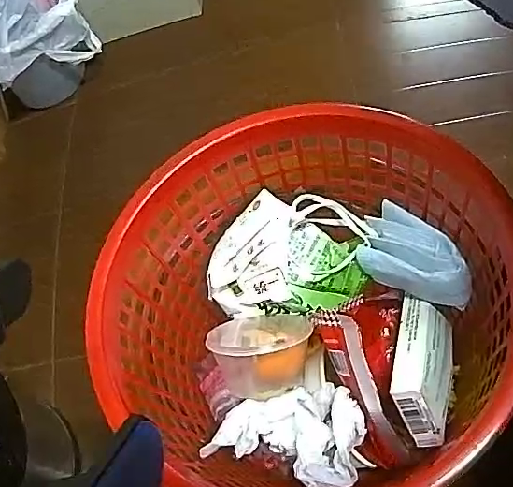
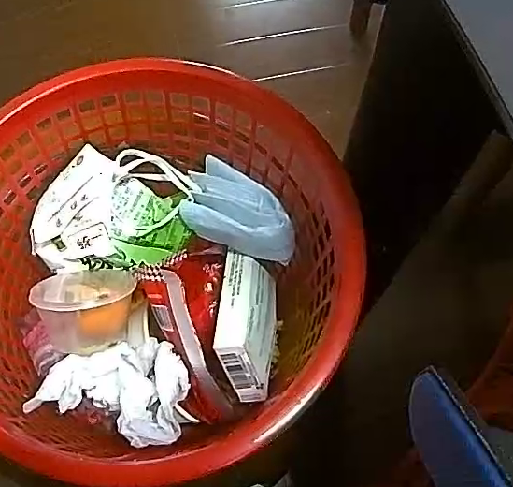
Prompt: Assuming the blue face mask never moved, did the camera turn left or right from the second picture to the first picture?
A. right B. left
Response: B. left

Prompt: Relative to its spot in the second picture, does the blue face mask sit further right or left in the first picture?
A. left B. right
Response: B. right

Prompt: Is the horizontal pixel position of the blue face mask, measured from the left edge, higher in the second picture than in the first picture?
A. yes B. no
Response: B. no

